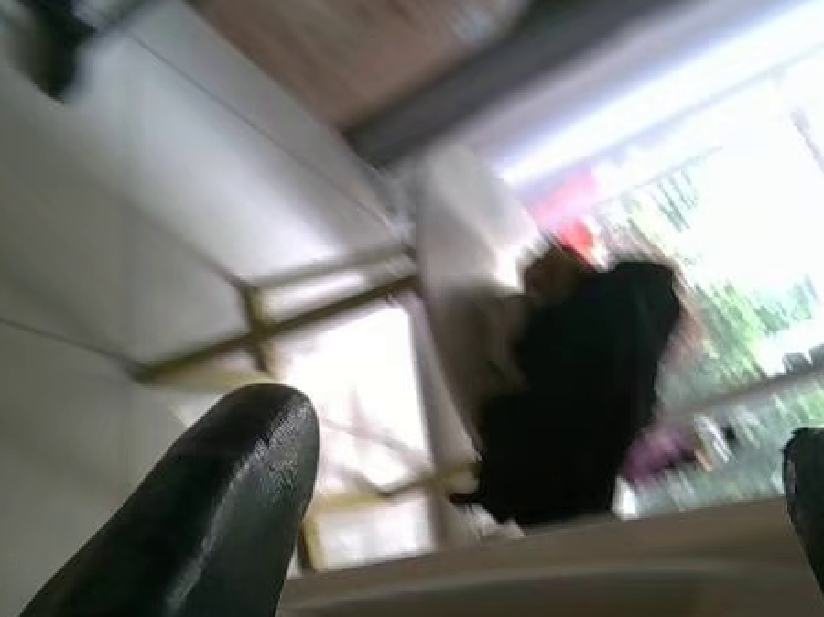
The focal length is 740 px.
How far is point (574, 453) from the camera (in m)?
0.818
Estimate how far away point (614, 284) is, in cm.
86.2
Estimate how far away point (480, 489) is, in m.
0.797
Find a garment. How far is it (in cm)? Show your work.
Location: (557, 438)
Endpoints: (518, 522), (635, 262)
Size in the image = √((635 - 518)² + (522 - 262)²) = 285 px
Physical size ≈ 34.1 cm
Depth = focal length × physical size / size in the image = 740 × 34.1 / 285 = 88.5 cm
